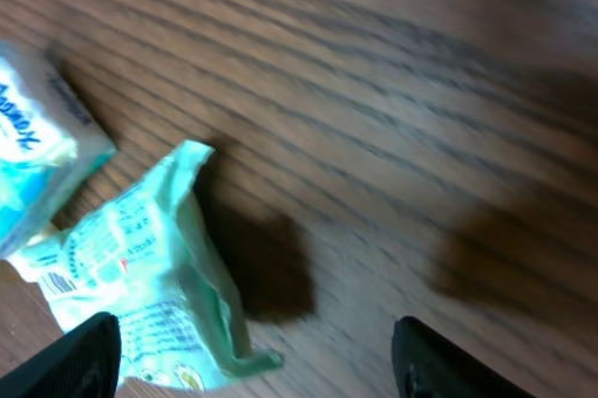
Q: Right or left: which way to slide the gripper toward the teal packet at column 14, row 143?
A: left
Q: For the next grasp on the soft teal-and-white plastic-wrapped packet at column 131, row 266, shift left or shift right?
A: left
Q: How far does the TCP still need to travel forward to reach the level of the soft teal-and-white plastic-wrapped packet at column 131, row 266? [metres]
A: 0.028 meters
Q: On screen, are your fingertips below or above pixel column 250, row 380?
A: above
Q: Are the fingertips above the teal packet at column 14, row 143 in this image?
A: no
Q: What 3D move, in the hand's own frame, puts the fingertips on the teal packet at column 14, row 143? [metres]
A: left by 0.085 meters, up by 0.034 meters, forward by 0.050 meters
